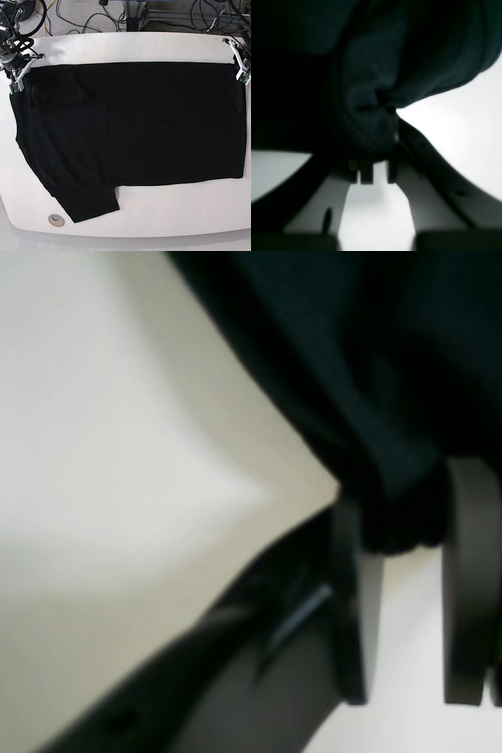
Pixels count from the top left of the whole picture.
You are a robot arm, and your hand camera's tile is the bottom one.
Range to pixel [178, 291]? 13.7 centimetres
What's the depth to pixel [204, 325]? 13.8 centimetres
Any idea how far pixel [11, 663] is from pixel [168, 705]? 14.6 centimetres
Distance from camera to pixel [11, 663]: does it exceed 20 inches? nope
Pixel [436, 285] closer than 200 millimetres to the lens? yep
